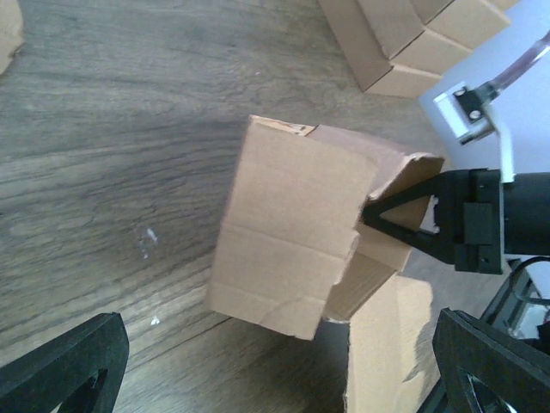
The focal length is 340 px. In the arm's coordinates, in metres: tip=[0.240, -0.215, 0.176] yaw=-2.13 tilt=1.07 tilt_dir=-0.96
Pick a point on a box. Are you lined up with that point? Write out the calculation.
Box: pixel (296, 261)
Where the gripper would land if lowered straight down: (130, 368)
Error right in the picture ≈ 0.034 m
Error up in the picture ≈ 0.039 m
Picture right, in the arm's axes = (cos(yaw), sin(yaw)) = (cos(-2.13), sin(-2.13)) = (-0.531, -0.848)
Picture up, in the arm's axes = (-sin(yaw), cos(yaw)) = (0.848, -0.531)
Move = error right × picture right + error up × picture up = 0.034 × (-0.531, -0.848) + 0.039 × (0.848, -0.531) = (0.015, -0.050) m
Goal = tip + move = (0.240, -0.215) + (0.015, -0.050) = (0.255, -0.265) m
Length of the move = √(0.015² + (-0.050)²) = 0.052 m
Lined up (within 0.02 m)? 0.052 ≥ 0.02, so no
